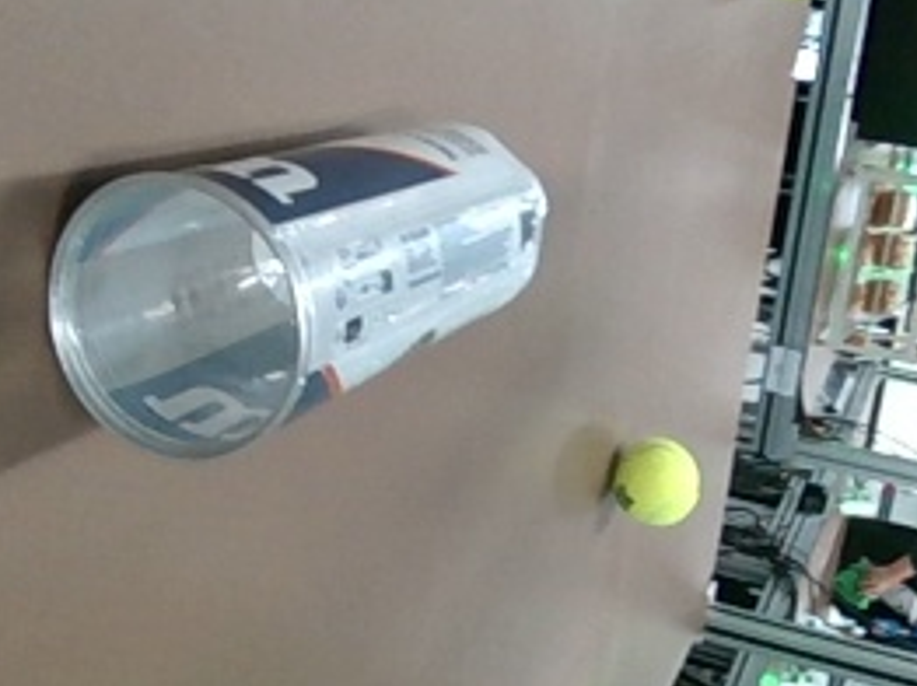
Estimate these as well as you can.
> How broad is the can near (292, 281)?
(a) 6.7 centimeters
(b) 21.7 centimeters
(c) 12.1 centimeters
(a) 6.7 centimeters
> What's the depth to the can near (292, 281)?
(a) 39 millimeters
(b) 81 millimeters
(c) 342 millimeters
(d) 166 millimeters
(c) 342 millimeters
